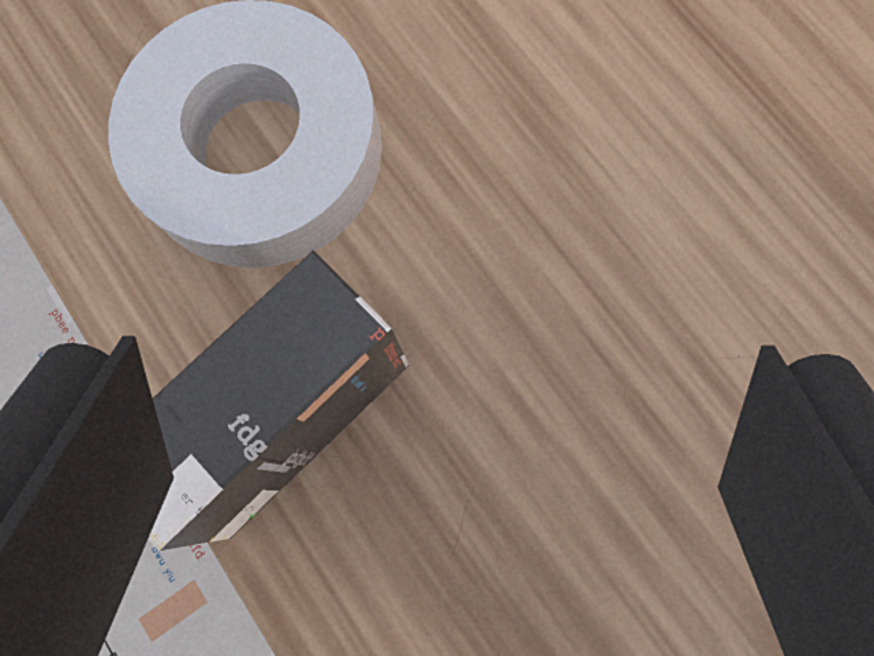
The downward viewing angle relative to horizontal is 77°.
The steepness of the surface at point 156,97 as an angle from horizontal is 0°.
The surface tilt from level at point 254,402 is 0°.
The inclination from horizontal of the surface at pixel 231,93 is 90°.
